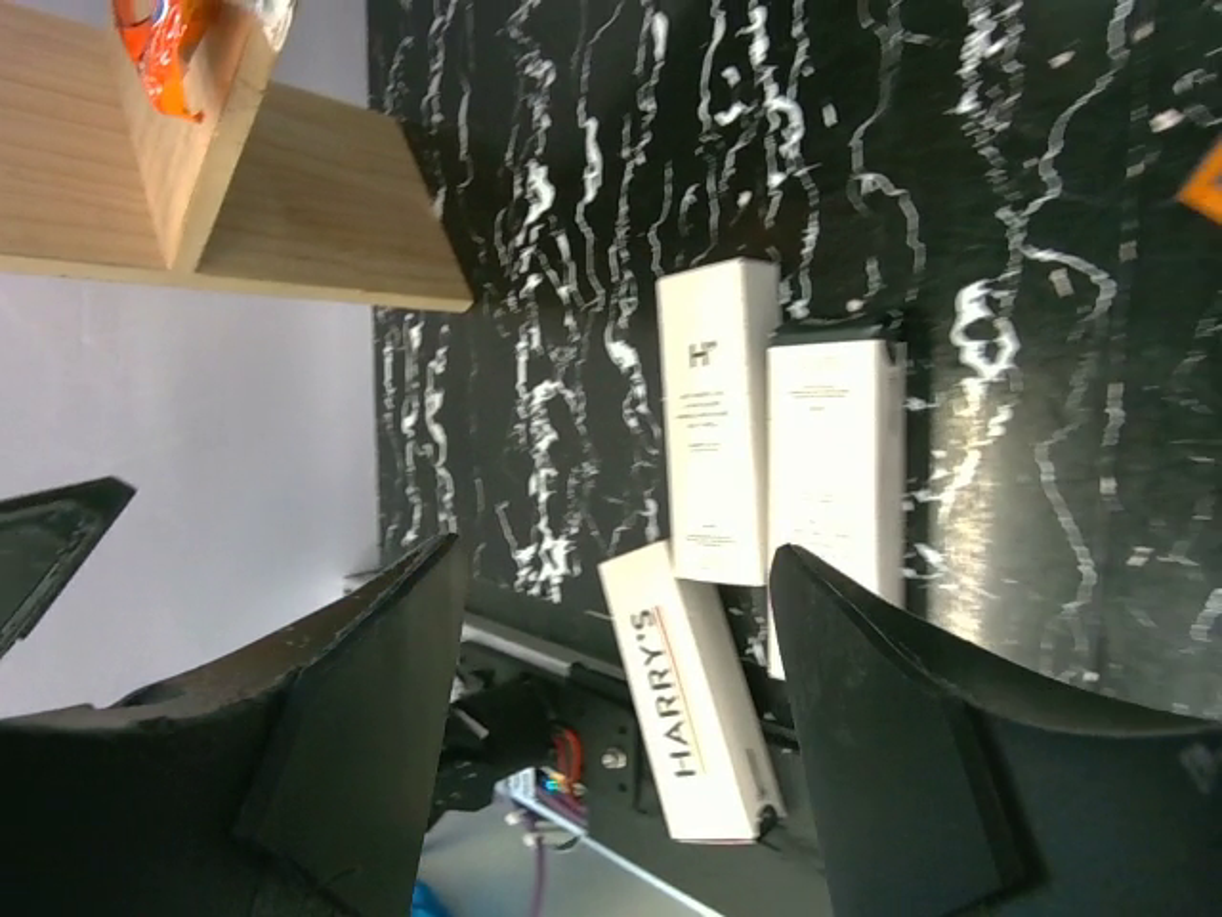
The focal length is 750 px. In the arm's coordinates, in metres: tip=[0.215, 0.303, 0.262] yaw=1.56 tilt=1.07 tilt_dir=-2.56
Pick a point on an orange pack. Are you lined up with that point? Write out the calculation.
Orange pack: at (159, 39)
Spot straight below the gripper: (1023, 489)
Offset right in the picture ~ -0.272 m
Offset up in the picture ~ 0.199 m
Picture right, in the arm's axes = (cos(yaw), sin(yaw)) = (cos(1.56), sin(1.56)) = (0.011, 1.000)
Picture up, in the arm's axes = (-sin(yaw), cos(yaw)) = (-1.000, 0.011)
Move = offset right * picture right + offset up * picture up = -0.272 * (0.011, 1.000) + 0.199 * (-1.000, 0.011) = (-0.202, -0.270) m
Goal = tip + move = (0.215, 0.303) + (-0.202, -0.270) = (0.013, 0.033) m
Length of the move = sqrt((-0.202)**2 + (-0.270)**2) = 0.337 m
Lined up (within 0.02 m)? 0.337 >= 0.02, so no
